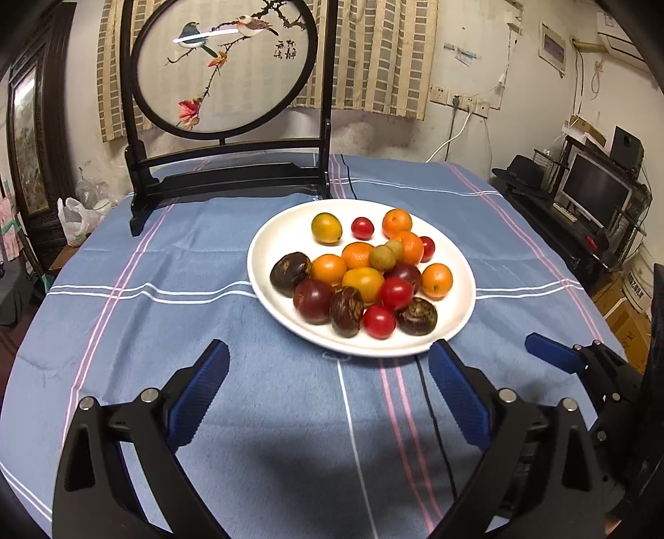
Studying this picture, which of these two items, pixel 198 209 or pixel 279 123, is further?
pixel 279 123

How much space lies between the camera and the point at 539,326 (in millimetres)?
241

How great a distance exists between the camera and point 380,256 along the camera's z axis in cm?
24.1

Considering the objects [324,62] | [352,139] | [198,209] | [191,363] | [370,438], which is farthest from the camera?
[352,139]

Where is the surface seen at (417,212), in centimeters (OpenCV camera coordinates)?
(15.6, -10.7, 42.3)

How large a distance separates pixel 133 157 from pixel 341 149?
35.47 inches

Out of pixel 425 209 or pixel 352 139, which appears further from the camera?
pixel 352 139

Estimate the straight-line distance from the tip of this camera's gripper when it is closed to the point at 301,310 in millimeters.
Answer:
91

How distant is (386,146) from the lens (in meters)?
1.038

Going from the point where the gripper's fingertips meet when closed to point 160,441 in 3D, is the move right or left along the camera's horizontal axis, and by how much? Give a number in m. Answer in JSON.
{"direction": "left", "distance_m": 0.044}

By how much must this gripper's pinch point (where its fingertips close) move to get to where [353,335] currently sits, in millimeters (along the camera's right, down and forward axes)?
(23, 22, 95)

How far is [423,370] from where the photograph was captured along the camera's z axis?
0.680ft

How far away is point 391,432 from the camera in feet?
0.550

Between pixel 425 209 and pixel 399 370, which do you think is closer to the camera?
pixel 399 370

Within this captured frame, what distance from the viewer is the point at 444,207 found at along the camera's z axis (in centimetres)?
45.1

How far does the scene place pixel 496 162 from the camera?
1066mm

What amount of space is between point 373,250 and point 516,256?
0.966ft

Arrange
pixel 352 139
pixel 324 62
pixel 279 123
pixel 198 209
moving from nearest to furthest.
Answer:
pixel 324 62 → pixel 198 209 → pixel 279 123 → pixel 352 139

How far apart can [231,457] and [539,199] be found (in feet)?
4.276

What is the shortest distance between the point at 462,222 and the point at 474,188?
0.657 ft

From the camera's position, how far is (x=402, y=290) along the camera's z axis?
21.8 centimetres

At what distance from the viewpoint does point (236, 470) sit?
0.135 meters

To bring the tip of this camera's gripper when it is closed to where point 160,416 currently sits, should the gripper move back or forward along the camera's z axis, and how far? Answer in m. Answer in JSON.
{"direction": "back", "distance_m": 0.072}

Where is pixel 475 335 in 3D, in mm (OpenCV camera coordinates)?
(157, 67, 236)

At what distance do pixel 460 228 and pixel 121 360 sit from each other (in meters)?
0.515

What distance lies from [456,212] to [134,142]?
607 mm

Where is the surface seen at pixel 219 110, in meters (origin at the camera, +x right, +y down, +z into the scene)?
(-0.170, -0.254, 0.314)
